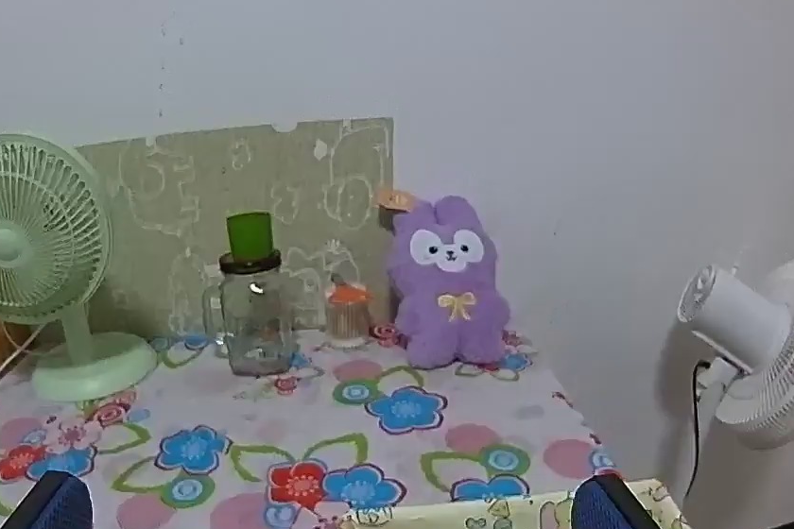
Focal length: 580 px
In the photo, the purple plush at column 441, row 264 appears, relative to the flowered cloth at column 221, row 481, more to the right.
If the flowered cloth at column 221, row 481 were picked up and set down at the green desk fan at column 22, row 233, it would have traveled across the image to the left.
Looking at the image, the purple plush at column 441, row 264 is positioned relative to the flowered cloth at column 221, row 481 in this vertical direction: up.
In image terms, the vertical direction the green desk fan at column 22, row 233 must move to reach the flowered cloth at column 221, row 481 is down.
